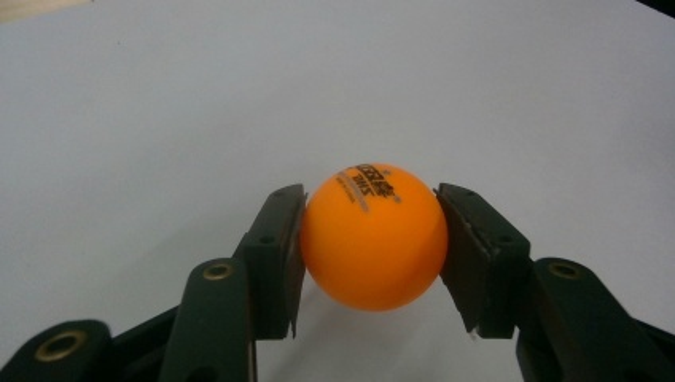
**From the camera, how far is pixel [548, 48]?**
Roughly 26.6 cm.

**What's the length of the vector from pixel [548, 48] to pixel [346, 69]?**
The distance is about 16.9 cm.

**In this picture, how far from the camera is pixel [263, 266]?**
Estimated at 7.0 cm.

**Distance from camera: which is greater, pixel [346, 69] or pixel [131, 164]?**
Pixel [346, 69] is deeper.

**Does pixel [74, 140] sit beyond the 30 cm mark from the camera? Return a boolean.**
false

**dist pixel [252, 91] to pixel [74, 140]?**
They're about 8.8 cm apart.

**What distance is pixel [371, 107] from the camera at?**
Approximately 20.1 cm.

